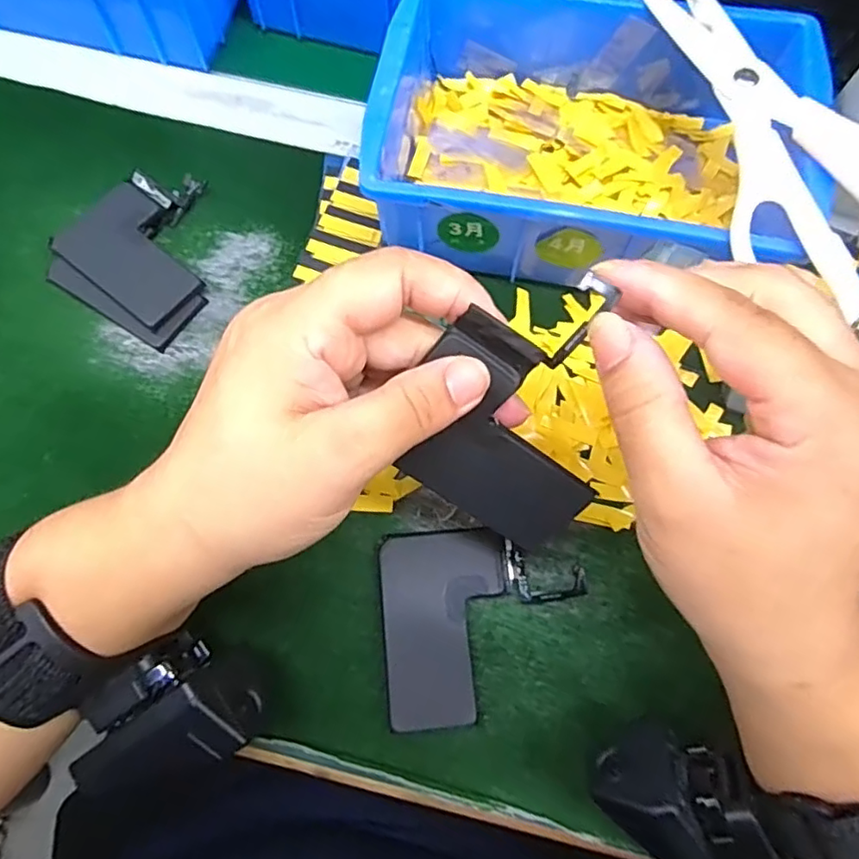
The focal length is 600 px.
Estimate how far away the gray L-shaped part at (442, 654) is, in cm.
25.2
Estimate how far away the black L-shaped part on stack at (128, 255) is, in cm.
30.6
